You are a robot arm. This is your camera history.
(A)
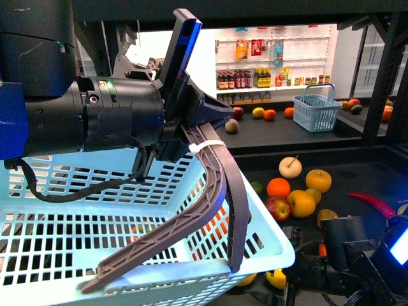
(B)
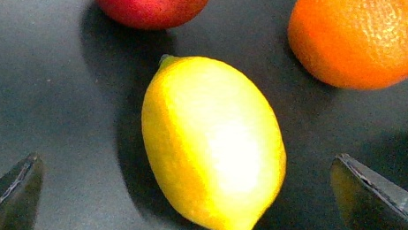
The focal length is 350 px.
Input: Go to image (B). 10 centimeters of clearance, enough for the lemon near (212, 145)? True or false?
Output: true
